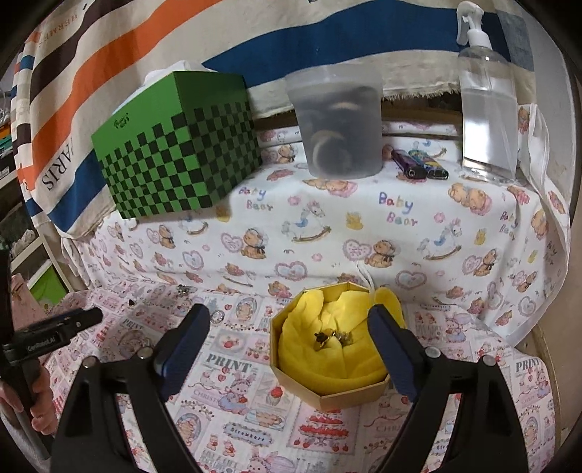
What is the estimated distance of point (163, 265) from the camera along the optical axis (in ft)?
0.995

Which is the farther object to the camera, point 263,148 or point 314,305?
point 263,148

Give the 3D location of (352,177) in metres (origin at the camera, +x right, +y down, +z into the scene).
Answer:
(0.057, -0.062, 0.191)

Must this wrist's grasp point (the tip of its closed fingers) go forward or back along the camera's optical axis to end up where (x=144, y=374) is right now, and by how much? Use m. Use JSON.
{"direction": "back", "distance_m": 0.075}

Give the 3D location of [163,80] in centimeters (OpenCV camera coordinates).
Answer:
(-10.5, -13.8, 12.6)

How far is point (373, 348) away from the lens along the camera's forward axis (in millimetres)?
169

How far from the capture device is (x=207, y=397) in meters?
0.171

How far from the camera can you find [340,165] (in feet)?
0.616

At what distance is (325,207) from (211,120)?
0.136 metres

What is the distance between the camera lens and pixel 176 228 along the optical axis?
0.254m

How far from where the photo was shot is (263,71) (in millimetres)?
210

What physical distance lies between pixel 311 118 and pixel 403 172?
10.0 centimetres

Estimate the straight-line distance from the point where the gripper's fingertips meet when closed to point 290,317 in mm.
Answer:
87

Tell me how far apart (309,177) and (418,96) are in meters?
0.155

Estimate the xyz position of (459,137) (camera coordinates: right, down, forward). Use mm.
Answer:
(221, -141, 201)

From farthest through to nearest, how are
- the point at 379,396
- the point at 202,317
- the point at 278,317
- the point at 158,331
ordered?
the point at 158,331, the point at 278,317, the point at 379,396, the point at 202,317

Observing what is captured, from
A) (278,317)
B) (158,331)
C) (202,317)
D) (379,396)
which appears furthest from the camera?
(158,331)

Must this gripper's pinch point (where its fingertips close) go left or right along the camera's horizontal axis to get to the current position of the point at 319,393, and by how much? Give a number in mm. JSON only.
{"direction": "right", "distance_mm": 22}

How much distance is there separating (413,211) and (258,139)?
0.217 m

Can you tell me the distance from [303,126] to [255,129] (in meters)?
0.116

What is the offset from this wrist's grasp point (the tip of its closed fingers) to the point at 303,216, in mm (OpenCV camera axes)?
(12, -63, 77)

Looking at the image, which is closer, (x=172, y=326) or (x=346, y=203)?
(x=346, y=203)

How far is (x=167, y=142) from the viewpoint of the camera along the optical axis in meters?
0.163

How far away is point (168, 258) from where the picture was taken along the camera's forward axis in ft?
0.954

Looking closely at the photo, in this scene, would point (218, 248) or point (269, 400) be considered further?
point (218, 248)

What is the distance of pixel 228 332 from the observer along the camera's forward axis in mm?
243

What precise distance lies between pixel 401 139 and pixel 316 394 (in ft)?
0.929
